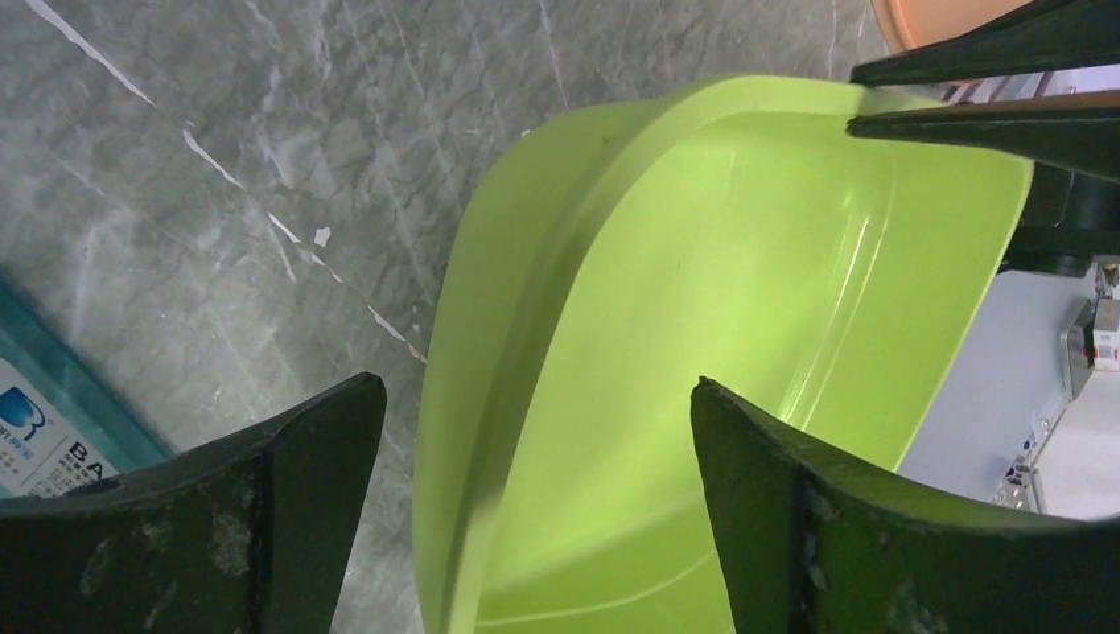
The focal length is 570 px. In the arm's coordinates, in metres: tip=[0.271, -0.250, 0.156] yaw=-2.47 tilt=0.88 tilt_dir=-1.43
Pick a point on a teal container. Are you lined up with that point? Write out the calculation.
Teal container: pixel (75, 439)
Spot straight below the gripper: (390, 314)
Offset right in the picture ≈ -0.119 m
Offset up in the picture ≈ -0.036 m
Picture right, in the arm's axes = (cos(yaw), sin(yaw)) = (cos(-2.47), sin(-2.47)) = (-0.783, -0.622)
Picture up, in the arm's axes = (-sin(yaw), cos(yaw)) = (0.622, -0.783)
Move = offset right × picture right + offset up × picture up = -0.119 × (-0.783, -0.622) + (-0.036) × (0.622, -0.783) = (0.071, 0.102) m
Goal = tip + move = (0.271, -0.250) + (0.071, 0.102) = (0.342, -0.148) m
Length of the move = √(0.071² + 0.102²) = 0.124 m
Lined up (within 0.02 m)? 0.124 ≥ 0.02, so no
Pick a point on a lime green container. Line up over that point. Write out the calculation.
Lime green container: pixel (698, 238)
Spot straight below the gripper: (390, 314)
Offset right in the picture ≈ 0.122 m
Offset up in the picture ≈ 0.036 m
Picture right, in the arm's axes = (cos(yaw), sin(yaw)) = (cos(-2.47), sin(-2.47)) = (-0.783, -0.622)
Picture up, in the arm's axes = (-sin(yaw), cos(yaw)) = (0.622, -0.783)
Move = offset right × picture right + offset up × picture up = 0.122 × (-0.783, -0.622) + 0.036 × (0.622, -0.783) = (-0.073, -0.104) m
Goal = tip + move = (0.271, -0.250) + (-0.073, -0.104) = (0.198, -0.354) m
Length of the move = √((-0.073)² + (-0.104)²) = 0.127 m
Lined up to begin with (within 0.02 m)? 0.127 ≥ 0.02, so no
